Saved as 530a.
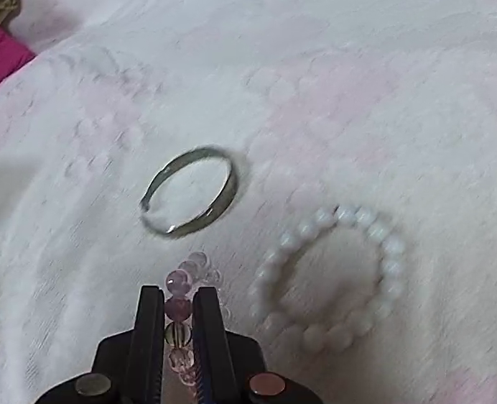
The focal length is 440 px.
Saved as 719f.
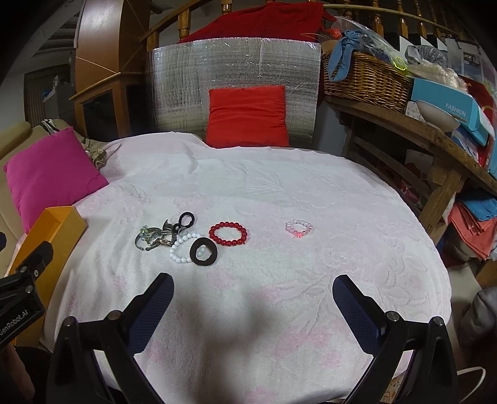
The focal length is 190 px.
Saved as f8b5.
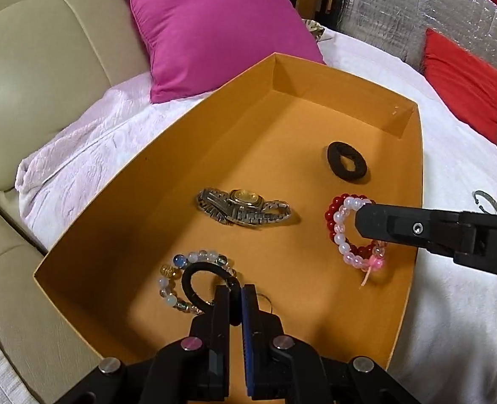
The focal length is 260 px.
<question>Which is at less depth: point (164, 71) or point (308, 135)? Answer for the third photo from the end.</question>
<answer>Point (308, 135)</answer>
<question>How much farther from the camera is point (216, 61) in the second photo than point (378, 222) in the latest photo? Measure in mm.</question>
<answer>641 mm</answer>
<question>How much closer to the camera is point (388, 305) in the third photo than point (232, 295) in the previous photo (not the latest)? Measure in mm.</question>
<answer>106 mm</answer>
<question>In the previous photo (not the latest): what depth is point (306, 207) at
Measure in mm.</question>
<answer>397 mm</answer>
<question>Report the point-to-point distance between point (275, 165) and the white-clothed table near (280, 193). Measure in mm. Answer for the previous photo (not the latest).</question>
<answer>171 mm</answer>
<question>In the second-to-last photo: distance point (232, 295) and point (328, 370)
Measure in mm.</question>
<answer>167 mm</answer>
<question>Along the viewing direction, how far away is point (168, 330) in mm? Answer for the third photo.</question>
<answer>151 mm</answer>
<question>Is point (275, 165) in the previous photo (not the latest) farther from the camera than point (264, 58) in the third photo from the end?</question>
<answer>Yes</answer>
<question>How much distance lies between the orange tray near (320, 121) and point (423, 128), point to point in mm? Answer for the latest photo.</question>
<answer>251 mm</answer>
